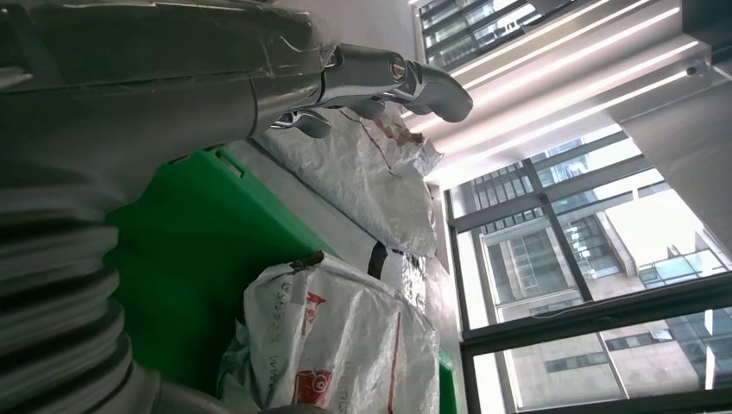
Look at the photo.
Input: So is pixel (626, 306) further from the camera than 600cm, would you say? True or false?
Output: False.
Input: Where along the depth axis is pixel (316, 348), counting from the camera? Give it in centimeters. Answer in a sentence.
Output: The camera is 21.8cm from pixel (316, 348).
Input: How far is pixel (494, 128) from where the picture was taken? Give it in centimeters. Tell me briefly.
Output: Looks like 378.3cm.
Input: So how far away from us is pixel (322, 357) in this picture? Give it in centimeters. Tell me briefly.
Output: Depth: 21.6cm.
Input: For my depth test, please say which of pixel (269, 298) and pixel (308, 166) is the farther object. Answer in a sentence.
Output: Pixel (308, 166), it's more distant.
Input: Estimate the camera's range to pixel (660, 52). Give it in centimeters. Answer in a sentence.
Output: Its depth is about 326.0cm.
